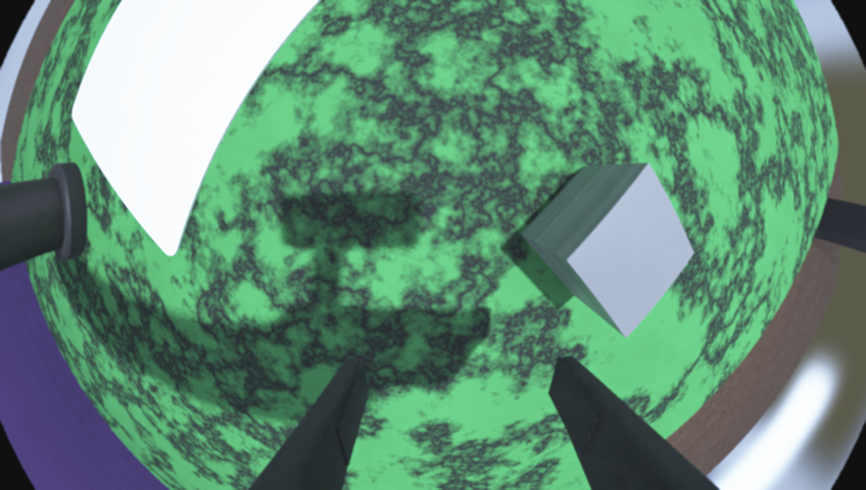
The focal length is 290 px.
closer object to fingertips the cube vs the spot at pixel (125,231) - The cube
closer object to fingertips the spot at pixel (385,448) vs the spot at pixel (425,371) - The spot at pixel (425,371)
